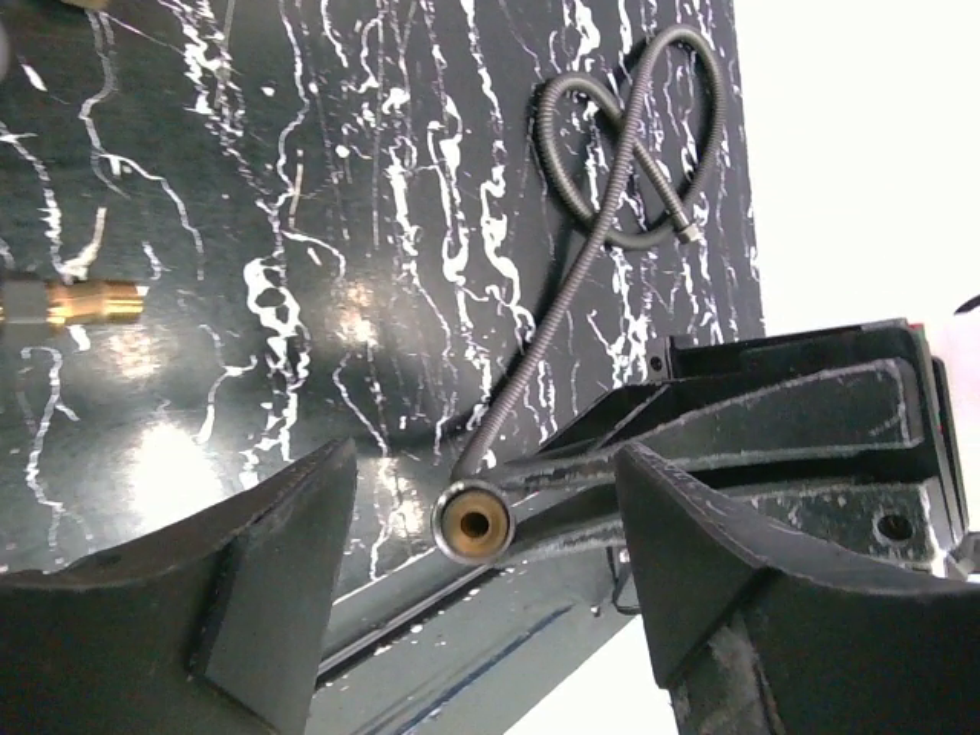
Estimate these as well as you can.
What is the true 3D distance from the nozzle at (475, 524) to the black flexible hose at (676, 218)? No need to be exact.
45 cm
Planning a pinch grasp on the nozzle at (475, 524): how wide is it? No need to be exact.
2 cm
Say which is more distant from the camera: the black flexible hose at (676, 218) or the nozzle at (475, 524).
the black flexible hose
